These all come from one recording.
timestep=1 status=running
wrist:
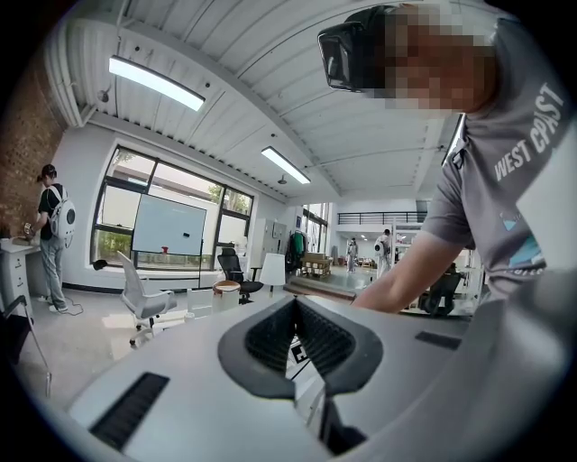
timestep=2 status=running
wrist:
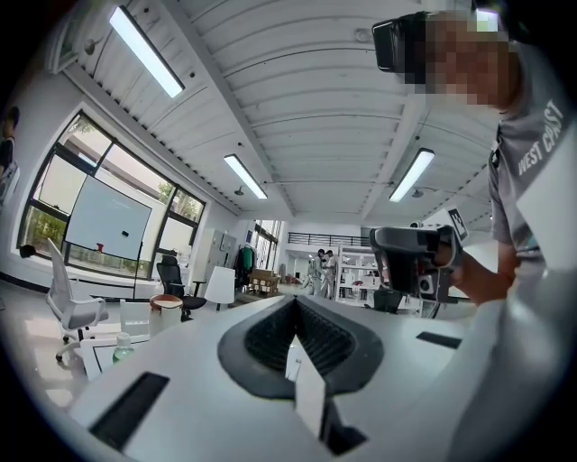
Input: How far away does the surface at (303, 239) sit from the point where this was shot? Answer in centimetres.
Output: 529
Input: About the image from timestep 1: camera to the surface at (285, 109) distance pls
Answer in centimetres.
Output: 142
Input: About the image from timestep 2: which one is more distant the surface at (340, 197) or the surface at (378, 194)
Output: surface at (340, 197)
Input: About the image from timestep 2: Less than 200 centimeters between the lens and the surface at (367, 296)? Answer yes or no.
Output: No
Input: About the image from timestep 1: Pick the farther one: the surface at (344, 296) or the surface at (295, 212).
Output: surface at (295, 212)
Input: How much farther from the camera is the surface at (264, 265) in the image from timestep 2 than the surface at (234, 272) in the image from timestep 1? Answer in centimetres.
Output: 313
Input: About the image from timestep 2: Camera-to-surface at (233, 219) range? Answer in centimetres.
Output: 426
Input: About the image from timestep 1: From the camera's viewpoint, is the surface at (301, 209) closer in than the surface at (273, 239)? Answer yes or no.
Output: No
